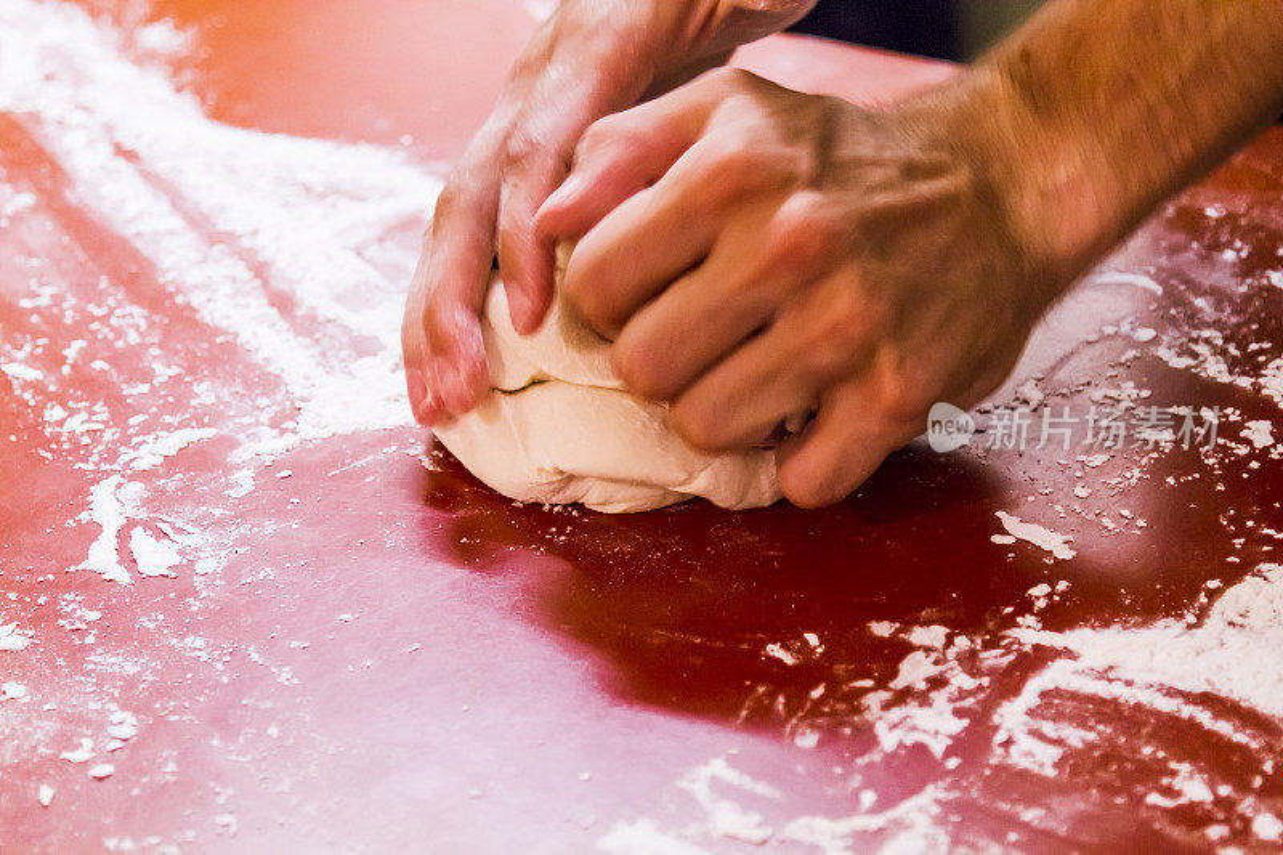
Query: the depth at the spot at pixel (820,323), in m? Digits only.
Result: 0.537
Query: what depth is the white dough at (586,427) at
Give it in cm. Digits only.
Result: 58.5
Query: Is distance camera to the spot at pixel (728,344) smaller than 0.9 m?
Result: Yes
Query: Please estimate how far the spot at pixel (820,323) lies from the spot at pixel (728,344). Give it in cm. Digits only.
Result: 2.9
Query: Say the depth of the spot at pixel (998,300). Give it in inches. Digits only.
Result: 21.5
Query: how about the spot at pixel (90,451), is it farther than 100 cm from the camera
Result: No
